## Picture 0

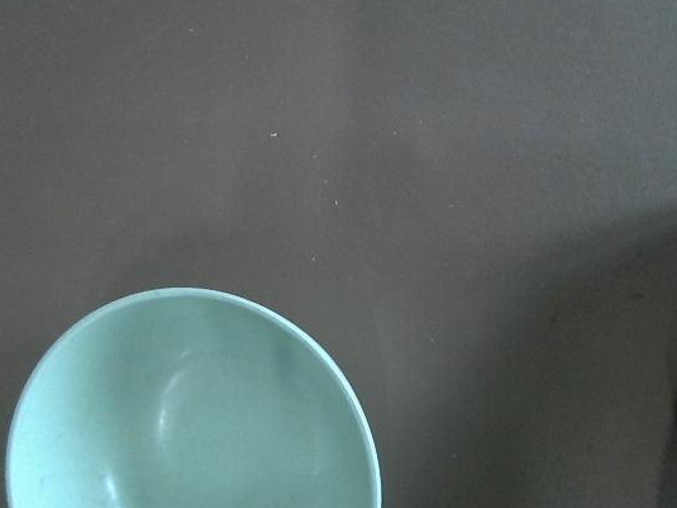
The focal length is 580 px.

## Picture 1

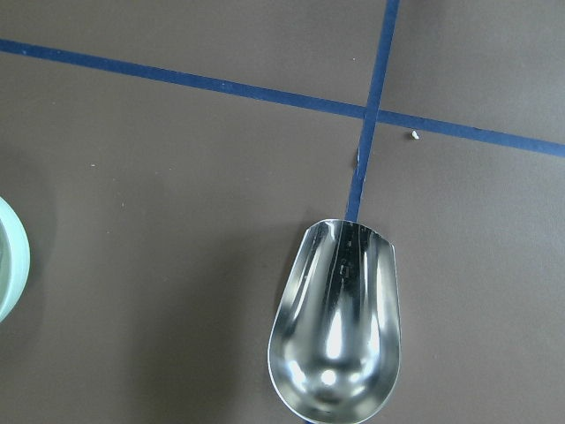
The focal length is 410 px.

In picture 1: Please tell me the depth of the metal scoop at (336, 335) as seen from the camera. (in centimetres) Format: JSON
{"value_cm": 31.1}
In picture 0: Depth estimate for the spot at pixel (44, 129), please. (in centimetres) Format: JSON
{"value_cm": 26.7}
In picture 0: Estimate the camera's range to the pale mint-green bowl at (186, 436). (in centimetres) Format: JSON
{"value_cm": 25.0}
